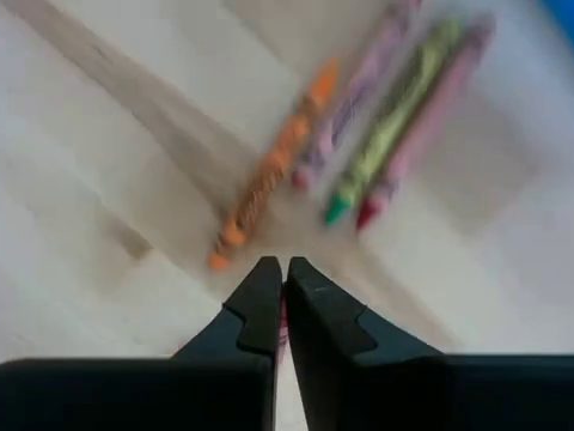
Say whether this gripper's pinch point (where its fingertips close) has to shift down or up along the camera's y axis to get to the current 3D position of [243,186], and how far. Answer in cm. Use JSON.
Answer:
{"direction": "up", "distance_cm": 3.0}

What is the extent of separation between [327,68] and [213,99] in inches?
1.81

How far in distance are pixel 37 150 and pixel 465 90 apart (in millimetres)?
172

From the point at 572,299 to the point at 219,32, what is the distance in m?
0.18

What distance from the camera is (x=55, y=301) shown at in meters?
0.15

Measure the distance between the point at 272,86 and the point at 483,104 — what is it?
0.278 ft

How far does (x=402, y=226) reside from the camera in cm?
16.4

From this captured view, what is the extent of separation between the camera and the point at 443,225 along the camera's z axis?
0.17 metres

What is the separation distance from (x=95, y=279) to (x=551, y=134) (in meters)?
0.20

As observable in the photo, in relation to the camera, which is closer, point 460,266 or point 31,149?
point 31,149

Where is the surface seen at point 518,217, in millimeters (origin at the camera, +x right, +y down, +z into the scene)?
(95, 1, 168)

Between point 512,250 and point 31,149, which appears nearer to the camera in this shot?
point 31,149

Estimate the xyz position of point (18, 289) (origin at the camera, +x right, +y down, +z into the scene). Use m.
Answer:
(-0.112, 0.031, 0.153)

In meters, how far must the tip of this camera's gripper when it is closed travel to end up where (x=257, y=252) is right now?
0.05

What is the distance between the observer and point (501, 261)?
0.556ft

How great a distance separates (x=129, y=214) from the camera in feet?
0.50

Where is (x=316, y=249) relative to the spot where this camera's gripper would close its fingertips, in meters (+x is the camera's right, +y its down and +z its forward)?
(0.010, -0.004, 0.052)

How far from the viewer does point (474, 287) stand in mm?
170

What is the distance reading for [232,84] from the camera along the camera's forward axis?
0.495ft

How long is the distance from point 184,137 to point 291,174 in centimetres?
4.5

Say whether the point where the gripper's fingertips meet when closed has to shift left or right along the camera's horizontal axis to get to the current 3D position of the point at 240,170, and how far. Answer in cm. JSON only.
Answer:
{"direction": "left", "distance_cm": 2.0}

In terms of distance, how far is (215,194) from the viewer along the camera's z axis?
0.15 meters

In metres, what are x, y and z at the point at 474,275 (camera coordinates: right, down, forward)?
(0.078, 0.025, 0.169)

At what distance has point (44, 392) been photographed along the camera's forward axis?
0.03 m
